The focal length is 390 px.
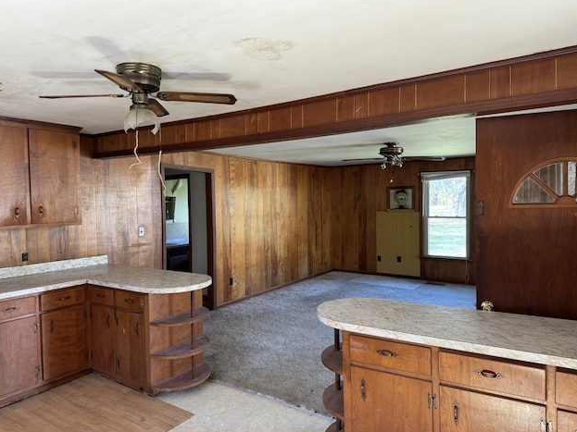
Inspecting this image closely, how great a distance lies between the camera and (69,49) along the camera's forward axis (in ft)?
5.91

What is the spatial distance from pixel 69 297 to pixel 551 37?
371cm

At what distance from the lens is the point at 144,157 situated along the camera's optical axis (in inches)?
185

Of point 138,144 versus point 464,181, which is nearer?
point 138,144

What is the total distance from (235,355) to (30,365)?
1.74 meters

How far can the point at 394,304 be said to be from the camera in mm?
2461

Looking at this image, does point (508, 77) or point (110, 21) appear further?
point (508, 77)

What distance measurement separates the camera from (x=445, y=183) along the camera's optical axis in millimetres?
7101

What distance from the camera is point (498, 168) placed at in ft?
7.84

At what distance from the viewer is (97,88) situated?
2.43 metres

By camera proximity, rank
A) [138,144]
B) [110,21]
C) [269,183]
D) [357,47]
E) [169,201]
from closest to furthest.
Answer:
[110,21], [357,47], [138,144], [269,183], [169,201]

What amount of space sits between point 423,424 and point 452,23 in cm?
187

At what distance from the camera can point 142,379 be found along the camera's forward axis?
3070 mm

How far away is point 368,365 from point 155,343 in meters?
1.74

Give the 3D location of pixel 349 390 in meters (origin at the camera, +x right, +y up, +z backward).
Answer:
(0.34, -0.97, -2.17)

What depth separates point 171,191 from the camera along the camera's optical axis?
7.92 metres

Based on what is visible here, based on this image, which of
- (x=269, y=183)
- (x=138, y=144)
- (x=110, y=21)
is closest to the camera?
(x=110, y=21)

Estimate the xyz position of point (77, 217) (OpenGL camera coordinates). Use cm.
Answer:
(-206, -2, -380)

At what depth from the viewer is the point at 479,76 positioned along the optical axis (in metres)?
2.06

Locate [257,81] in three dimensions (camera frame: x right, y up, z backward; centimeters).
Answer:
(-19, 80, -232)

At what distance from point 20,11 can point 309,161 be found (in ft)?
18.9

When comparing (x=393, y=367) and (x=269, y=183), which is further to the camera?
(x=269, y=183)

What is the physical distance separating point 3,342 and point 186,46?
8.67ft
